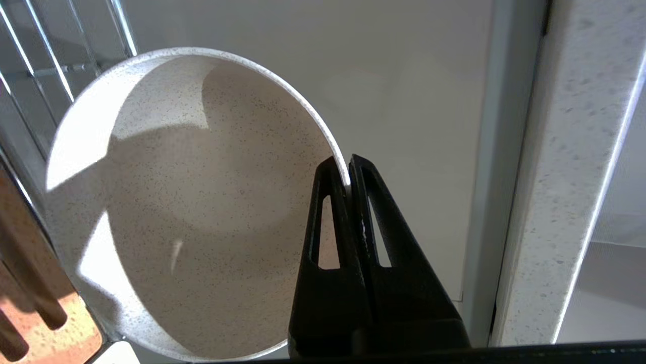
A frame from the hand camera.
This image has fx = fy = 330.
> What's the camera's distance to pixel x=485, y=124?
21.9 cm
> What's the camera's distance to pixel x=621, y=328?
58.5 cm
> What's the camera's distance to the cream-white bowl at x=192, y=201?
18.4 cm
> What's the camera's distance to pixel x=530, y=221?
22.5 cm
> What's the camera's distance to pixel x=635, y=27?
16.2 cm
